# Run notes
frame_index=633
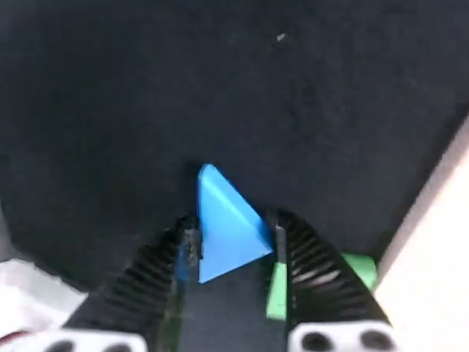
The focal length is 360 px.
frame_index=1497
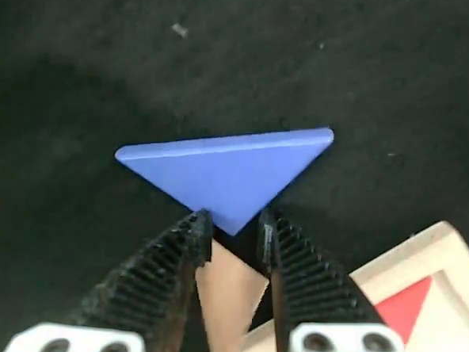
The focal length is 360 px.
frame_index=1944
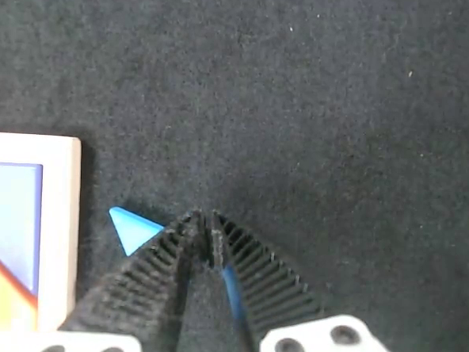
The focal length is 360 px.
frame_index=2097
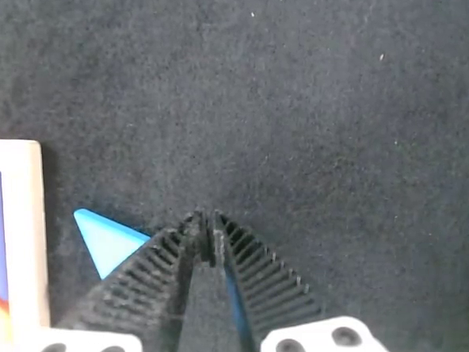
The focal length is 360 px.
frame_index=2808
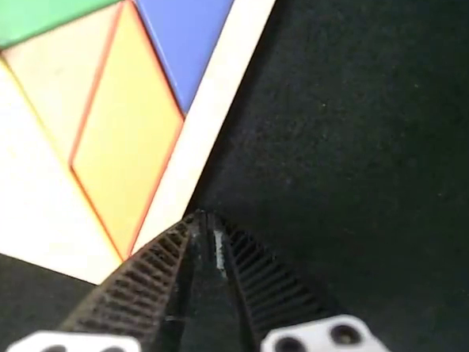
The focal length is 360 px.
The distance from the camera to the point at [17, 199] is 11.8 centimeters.
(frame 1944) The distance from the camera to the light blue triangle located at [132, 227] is 13.0 centimeters.
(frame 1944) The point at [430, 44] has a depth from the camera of 13.5 centimeters.
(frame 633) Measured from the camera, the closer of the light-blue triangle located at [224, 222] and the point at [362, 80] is the point at [362, 80].
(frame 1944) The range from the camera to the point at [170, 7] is 13.3 centimeters.
